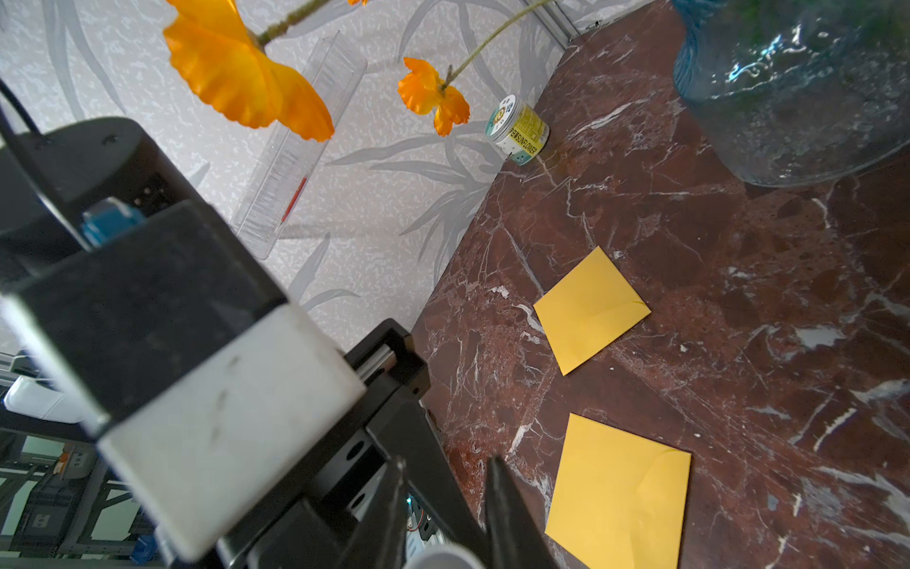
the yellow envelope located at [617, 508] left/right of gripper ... Right.
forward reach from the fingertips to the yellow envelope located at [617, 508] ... 4.1in.
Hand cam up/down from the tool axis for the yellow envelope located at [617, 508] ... Down.
